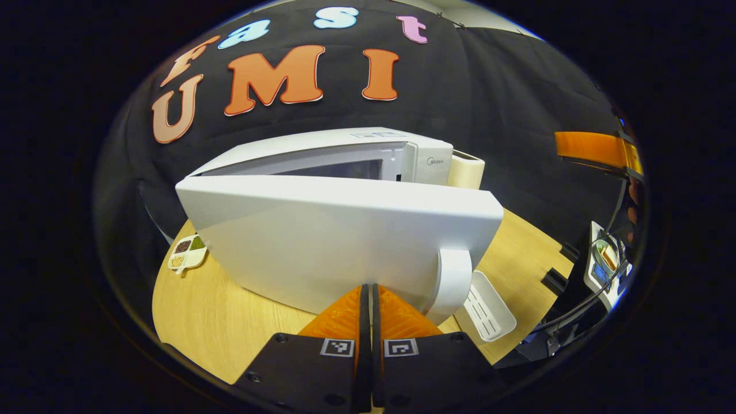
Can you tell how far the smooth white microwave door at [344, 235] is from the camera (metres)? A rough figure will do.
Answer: 0.12 metres
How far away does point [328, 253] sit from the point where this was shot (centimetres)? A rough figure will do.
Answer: 13 centimetres
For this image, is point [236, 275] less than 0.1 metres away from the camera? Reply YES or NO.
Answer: NO
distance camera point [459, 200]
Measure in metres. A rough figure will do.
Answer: 0.10 metres
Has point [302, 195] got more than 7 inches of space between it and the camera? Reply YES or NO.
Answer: NO
